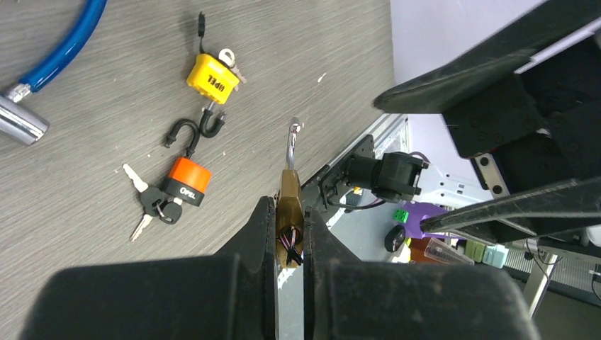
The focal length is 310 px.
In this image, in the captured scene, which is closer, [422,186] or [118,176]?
[118,176]

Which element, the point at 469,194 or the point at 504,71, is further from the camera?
the point at 469,194

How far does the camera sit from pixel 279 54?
0.434 metres

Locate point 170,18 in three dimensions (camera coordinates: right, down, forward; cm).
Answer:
(-13.2, -15.5, 30.8)

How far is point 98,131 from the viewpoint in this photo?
27.7cm

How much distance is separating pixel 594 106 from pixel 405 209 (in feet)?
2.611

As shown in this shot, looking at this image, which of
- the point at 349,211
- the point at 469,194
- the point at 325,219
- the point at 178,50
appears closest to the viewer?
the point at 178,50

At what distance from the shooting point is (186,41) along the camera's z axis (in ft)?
1.068

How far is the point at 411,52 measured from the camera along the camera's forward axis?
2.391 ft

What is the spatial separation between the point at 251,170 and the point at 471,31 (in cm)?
55.5

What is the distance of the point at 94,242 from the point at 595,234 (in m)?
0.592

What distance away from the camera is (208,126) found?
0.365 metres

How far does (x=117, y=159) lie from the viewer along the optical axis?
294 mm

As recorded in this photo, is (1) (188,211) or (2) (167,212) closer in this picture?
(2) (167,212)

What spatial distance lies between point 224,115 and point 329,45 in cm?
25.1

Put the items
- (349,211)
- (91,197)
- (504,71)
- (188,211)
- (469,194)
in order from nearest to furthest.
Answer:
(504,71), (91,197), (188,211), (469,194), (349,211)

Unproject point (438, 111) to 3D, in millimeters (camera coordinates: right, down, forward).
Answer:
(93, -40, 206)

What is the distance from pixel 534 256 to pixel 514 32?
100.5cm

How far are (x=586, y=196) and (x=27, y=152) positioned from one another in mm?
365

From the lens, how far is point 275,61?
0.430 meters

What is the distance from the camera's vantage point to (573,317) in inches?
165.49

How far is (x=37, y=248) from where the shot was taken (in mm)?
257

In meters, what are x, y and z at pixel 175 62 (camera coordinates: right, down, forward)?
(-0.132, -0.114, 0.321)
